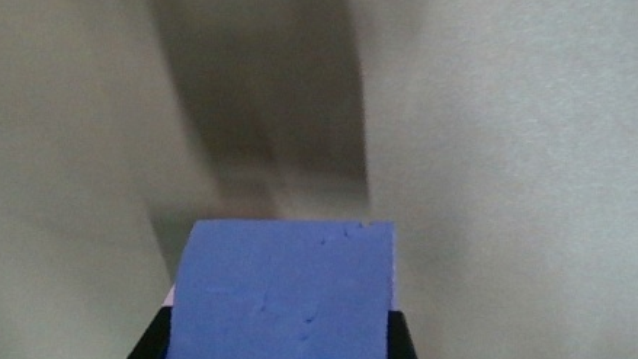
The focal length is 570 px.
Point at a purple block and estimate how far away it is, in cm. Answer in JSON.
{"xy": [281, 300], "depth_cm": 14.0}
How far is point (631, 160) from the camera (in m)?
0.207
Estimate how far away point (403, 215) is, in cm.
23.7
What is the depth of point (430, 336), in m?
0.270
